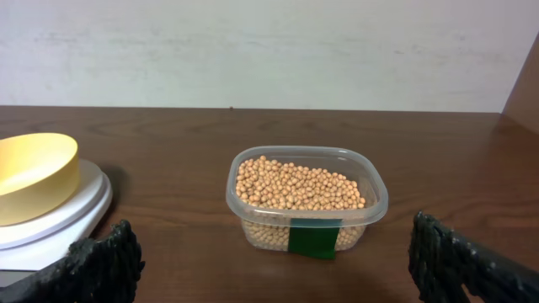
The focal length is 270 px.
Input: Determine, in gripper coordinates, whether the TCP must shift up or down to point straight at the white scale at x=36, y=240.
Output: down
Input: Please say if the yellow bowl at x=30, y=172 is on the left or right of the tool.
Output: left
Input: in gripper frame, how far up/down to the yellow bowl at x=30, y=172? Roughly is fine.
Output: down: 4 inches
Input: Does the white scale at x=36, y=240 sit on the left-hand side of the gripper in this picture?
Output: yes
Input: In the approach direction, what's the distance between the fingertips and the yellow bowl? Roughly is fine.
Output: 8 inches
